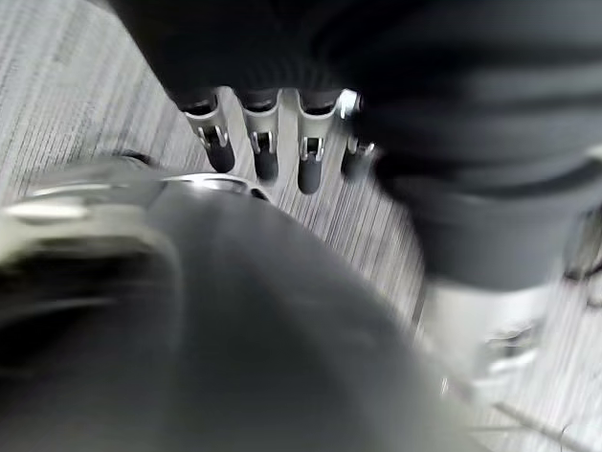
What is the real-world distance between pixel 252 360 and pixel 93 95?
57.0 centimetres

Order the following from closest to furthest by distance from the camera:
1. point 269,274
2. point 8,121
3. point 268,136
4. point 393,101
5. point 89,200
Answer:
point 393,101
point 269,274
point 268,136
point 89,200
point 8,121

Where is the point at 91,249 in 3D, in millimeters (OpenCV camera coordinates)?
(-104, 12, 153)

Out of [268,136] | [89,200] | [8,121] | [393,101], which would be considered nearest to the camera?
[393,101]

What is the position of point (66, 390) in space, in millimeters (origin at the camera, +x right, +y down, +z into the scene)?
(-55, 39, 70)

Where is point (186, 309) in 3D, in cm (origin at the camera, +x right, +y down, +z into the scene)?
(-3.9, 2.9, 10.2)

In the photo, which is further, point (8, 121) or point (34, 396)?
point (8, 121)

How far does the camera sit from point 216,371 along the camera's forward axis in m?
0.082

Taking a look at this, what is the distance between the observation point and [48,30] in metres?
0.474

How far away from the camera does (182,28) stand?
0.212ft

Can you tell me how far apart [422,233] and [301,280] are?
2.07 inches

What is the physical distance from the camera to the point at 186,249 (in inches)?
5.80

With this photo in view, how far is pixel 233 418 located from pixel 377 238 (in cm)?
71.7

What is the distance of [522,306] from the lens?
11.6 cm

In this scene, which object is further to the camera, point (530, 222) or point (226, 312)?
point (226, 312)

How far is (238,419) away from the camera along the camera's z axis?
0.081 m

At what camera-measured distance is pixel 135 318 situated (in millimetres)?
96

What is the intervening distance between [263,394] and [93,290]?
73mm

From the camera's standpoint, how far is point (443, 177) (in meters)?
0.060

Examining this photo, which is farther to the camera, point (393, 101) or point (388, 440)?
point (388, 440)

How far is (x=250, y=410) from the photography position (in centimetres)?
8.4

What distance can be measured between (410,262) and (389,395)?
2.588 ft

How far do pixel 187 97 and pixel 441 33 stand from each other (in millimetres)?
82
